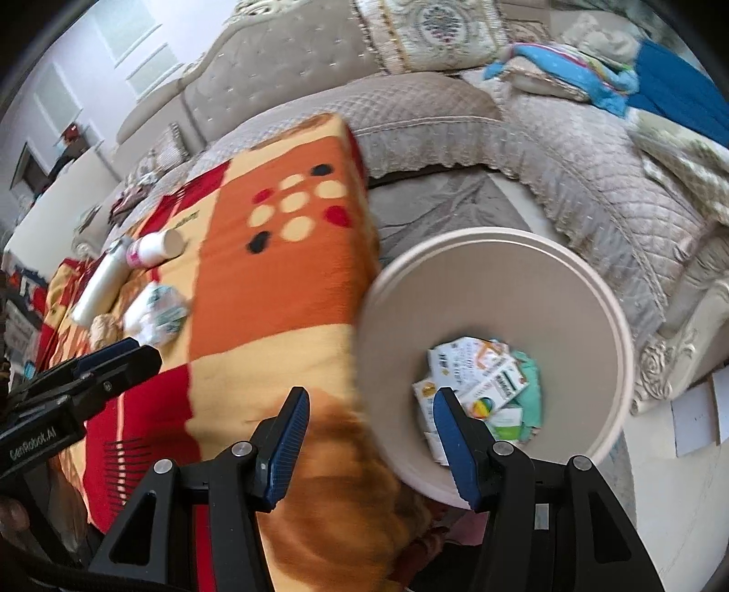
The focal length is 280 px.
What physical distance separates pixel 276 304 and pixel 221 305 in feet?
0.21

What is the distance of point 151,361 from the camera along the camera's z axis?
0.13 m

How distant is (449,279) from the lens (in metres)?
0.32

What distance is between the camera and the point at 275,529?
0.12 meters

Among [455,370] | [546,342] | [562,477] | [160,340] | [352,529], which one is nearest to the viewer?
[562,477]

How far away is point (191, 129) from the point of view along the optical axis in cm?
116.4

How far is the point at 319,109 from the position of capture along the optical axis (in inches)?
32.24

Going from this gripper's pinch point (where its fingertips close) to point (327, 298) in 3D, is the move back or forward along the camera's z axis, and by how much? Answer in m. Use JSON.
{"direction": "forward", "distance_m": 0.063}

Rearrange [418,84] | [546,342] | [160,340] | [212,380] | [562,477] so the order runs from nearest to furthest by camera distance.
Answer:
[562,477] < [212,380] < [160,340] < [546,342] < [418,84]

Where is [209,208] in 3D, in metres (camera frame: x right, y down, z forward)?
(-0.236, -0.173, 0.350)

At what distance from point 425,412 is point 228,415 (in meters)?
0.29

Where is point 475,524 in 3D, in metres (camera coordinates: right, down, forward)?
(0.214, 0.396, 0.421)

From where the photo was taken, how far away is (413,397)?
41.1 cm

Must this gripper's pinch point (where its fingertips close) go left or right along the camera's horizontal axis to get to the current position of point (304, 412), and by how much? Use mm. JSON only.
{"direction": "left", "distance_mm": 27}

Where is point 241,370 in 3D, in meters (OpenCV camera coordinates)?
(-0.087, 0.033, 0.180)

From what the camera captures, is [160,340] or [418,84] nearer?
[160,340]

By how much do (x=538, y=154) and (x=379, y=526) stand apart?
946 mm

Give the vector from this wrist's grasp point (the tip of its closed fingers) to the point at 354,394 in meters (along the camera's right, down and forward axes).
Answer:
(-0.009, 0.005, 0.033)

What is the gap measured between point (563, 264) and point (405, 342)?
218 millimetres

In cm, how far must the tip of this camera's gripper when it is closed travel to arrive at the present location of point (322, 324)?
7.0

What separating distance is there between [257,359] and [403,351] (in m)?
0.23

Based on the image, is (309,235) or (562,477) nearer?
(562,477)

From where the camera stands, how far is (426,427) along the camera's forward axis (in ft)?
1.25

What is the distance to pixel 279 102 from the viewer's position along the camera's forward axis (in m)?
1.08

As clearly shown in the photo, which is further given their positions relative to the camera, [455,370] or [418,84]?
[418,84]

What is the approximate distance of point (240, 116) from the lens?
1.13 meters

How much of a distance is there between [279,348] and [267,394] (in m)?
0.03
